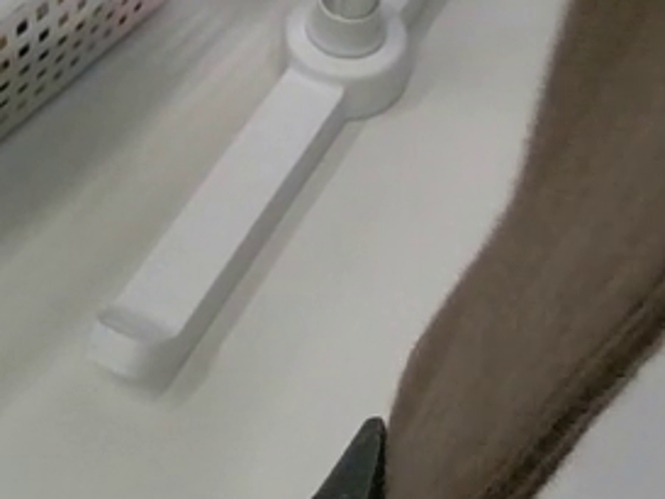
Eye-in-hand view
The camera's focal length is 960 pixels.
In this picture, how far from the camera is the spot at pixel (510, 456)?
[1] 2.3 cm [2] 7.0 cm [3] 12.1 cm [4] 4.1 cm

2

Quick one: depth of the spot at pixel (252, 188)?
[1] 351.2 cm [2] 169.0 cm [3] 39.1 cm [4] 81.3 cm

3

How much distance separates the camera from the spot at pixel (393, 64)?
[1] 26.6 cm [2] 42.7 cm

2

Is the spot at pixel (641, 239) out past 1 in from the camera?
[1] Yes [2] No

1

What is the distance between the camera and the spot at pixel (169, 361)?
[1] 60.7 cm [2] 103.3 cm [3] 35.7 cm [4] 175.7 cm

3

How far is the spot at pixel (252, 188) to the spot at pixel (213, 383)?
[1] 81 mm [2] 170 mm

1

